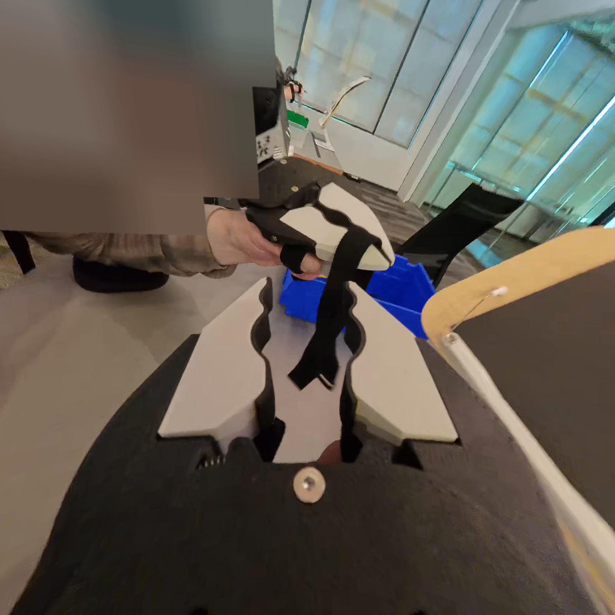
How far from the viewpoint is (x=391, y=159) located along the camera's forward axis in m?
4.676

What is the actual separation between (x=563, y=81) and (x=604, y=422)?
6.352 metres

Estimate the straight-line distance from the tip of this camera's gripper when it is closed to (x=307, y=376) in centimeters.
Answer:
10.3

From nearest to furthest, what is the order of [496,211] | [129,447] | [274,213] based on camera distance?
[129,447] → [274,213] → [496,211]

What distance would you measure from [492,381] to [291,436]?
0.226 metres

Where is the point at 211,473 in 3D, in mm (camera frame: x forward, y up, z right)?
(51, -33, -19)

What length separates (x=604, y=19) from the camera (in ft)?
9.787

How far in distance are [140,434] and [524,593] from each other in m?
0.077

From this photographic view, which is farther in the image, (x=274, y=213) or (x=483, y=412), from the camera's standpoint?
(x=274, y=213)

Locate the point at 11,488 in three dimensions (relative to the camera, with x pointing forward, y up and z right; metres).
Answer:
(0.214, -0.150, -0.246)

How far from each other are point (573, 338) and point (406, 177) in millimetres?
5509

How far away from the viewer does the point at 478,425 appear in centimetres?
6.5

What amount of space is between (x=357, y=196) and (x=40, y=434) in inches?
14.45

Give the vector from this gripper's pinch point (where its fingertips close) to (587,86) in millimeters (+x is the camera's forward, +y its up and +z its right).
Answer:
(3843, 3400, 4342)

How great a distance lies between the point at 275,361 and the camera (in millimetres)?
394

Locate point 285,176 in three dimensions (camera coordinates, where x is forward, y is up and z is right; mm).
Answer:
(231, 117, -20)

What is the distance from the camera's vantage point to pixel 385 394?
0.237 ft

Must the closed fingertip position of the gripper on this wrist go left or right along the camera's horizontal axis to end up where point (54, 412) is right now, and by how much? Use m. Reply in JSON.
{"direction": "left", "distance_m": 0.256}

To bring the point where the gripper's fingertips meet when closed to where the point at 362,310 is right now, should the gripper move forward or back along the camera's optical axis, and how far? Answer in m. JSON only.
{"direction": "back", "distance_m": 0.046}

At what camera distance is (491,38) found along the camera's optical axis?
3.574 metres

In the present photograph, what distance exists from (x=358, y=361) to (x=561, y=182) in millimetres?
6828

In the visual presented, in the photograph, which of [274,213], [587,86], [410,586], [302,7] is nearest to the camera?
[410,586]

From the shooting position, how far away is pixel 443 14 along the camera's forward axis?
11.823 ft

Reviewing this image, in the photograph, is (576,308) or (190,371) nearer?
(190,371)

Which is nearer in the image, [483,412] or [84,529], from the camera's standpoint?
[84,529]

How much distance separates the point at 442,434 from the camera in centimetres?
6.3

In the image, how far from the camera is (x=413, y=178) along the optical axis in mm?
4676
